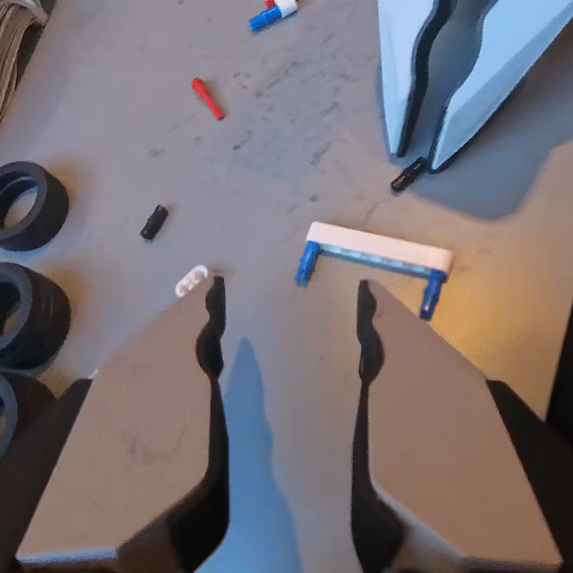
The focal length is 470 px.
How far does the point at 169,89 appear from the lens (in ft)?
0.797

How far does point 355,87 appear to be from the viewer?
0.214 metres

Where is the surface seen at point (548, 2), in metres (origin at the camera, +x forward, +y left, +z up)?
(0.145, -0.077, 0.082)

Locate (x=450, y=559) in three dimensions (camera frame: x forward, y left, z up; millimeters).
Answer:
(60, -22, -37)

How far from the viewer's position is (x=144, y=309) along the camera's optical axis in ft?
0.654

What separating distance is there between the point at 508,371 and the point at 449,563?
10.8 cm

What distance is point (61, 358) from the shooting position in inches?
7.88

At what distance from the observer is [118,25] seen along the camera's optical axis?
0.270m

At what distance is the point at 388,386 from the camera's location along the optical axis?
90mm

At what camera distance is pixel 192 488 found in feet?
0.227

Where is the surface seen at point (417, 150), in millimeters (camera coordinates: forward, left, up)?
(194, -53, 53)

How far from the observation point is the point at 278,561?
14.9cm

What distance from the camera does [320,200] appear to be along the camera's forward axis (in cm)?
19.8
